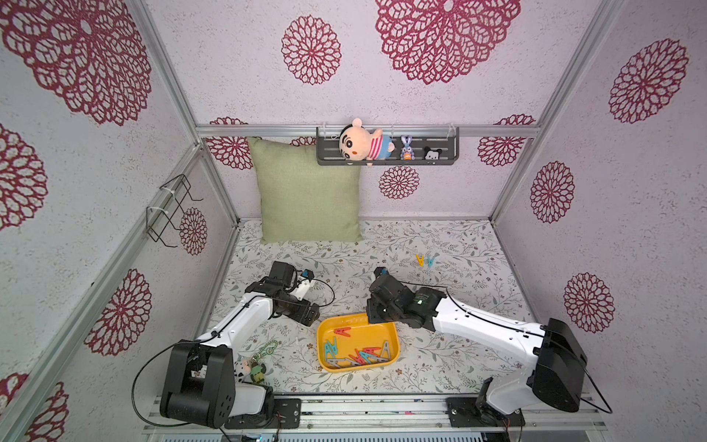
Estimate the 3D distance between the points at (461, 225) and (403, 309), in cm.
76.6
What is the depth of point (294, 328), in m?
0.918
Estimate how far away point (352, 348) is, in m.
0.874
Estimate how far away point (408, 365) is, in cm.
84.1
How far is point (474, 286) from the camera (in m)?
1.021
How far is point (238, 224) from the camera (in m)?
1.258
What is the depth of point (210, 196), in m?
1.106
